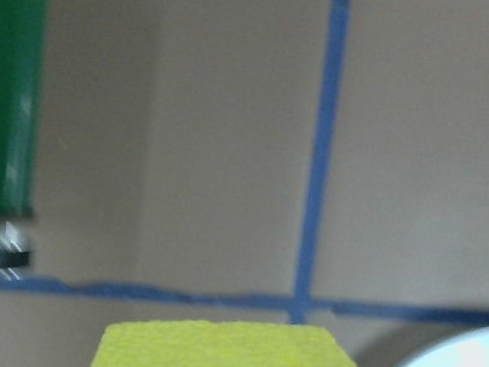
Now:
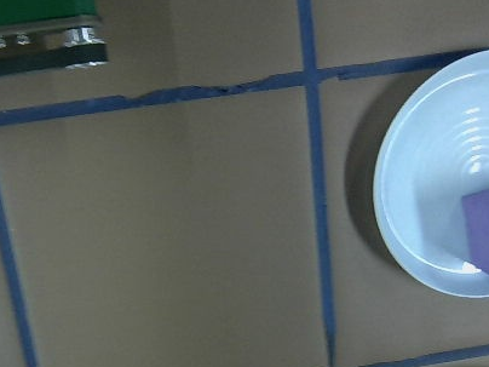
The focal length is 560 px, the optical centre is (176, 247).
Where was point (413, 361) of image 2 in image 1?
out of view
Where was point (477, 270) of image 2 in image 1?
out of view
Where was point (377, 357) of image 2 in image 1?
out of view
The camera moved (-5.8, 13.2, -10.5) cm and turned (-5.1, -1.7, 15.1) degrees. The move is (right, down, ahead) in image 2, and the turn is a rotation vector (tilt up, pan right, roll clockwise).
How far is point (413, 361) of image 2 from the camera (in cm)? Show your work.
Same point in image 1: out of view, so can't triangulate
Estimated depth ≈ 49.7 cm
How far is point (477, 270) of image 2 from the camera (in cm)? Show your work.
Same point in image 1: out of view, so can't triangulate
Estimated depth ≈ 46.8 cm
